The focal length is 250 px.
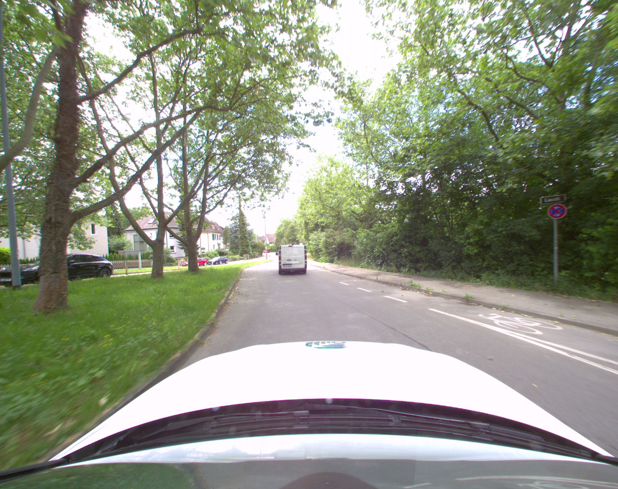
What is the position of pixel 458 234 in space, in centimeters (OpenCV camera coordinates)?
(614, -38, 992)

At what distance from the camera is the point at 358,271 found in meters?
15.7

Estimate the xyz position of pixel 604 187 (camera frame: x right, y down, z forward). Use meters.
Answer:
(7.36, -1.39, 5.82)

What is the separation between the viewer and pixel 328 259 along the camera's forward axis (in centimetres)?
2622

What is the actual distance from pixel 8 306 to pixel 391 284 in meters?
11.7

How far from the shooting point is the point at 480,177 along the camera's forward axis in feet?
30.3

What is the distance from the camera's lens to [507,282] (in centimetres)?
797

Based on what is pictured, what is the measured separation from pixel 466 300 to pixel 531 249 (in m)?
4.20

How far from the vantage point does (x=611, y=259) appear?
5.62 meters

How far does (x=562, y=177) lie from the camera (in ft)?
23.6

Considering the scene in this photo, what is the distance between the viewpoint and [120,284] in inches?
441

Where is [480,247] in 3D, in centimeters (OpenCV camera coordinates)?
(701, 11, 984)

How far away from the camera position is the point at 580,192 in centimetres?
601

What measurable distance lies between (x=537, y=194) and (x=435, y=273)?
469 centimetres

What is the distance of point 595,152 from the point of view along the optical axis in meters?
4.52

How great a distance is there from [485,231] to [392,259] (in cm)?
854

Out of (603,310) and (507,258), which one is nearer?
(603,310)

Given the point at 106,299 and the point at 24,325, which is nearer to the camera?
the point at 24,325

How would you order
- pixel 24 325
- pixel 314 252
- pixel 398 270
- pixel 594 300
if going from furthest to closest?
pixel 314 252
pixel 398 270
pixel 594 300
pixel 24 325

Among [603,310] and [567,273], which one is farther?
[567,273]

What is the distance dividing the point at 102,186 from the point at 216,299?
12.8 feet

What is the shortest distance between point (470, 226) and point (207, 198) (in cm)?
1654

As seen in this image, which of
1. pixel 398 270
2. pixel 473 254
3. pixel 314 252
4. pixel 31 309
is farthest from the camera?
pixel 314 252
